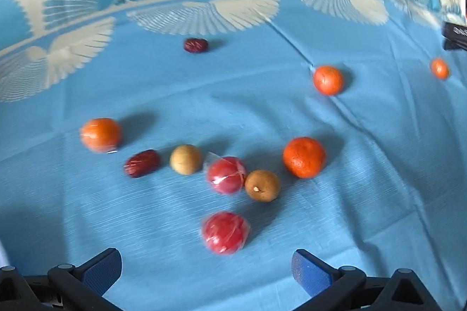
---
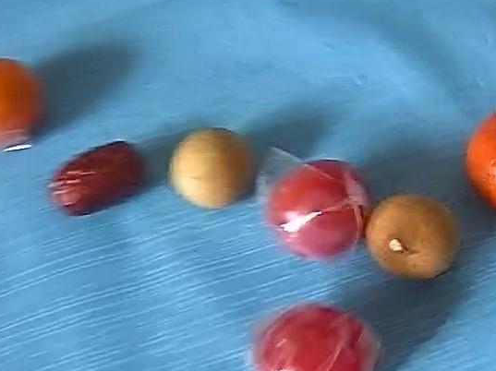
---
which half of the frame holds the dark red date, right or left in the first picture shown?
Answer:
left
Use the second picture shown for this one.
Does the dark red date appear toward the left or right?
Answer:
left
